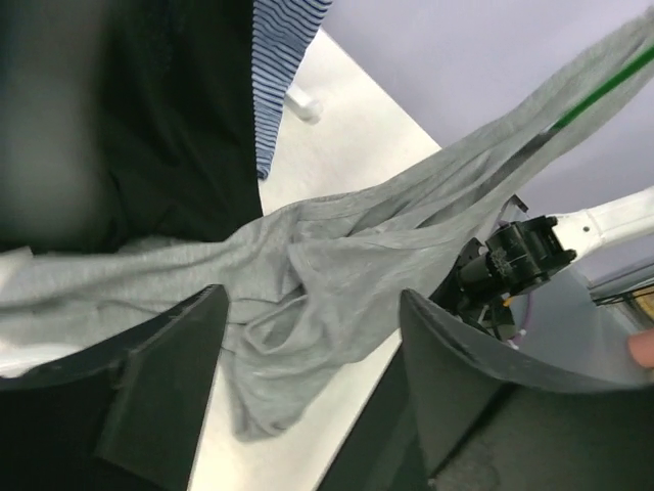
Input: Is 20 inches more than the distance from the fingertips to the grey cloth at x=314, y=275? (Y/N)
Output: Y
